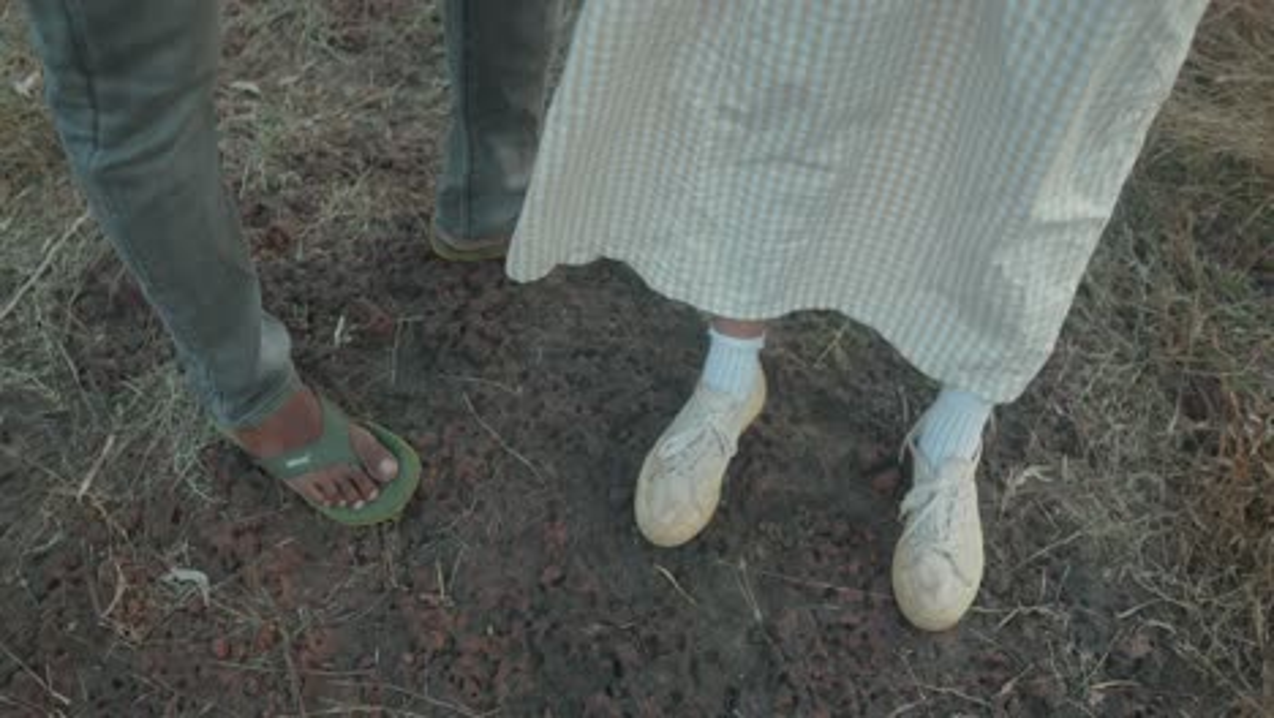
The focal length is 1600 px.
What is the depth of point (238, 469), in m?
2.10
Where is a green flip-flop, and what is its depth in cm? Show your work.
Pixel: (347, 455)
Edges: (257, 460), (415, 490)
Size in pixels = √((415 - 257)² + (490 - 460)²) = 161 px
Real size ≈ 20.1 cm
Distance = focal length × real size / size in pixels = 1600 × 20.1 / 161 = 199.8 cm
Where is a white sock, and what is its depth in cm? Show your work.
Pixel: (954, 425)
Edges: (929, 460), (975, 395)
Size in pixels = √((975 - 929)² + (460 - 395)²) = 80 px
Real size ≈ 9.9 cm
Distance = focal length × real size / size in pixels = 1600 × 9.9 / 80 = 198.0 cm
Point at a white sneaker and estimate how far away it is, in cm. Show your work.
Pixel: (692, 463)
Edges: (649, 539), (758, 373)
Size in pixels = √((758 - 649)² + (539 - 373)²) = 199 px
Real size ≈ 25.2 cm
Distance = focal length × real size / size in pixels = 1600 × 25.2 / 199 = 202.6 cm
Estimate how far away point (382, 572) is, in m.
2.03
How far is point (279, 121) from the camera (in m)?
2.48
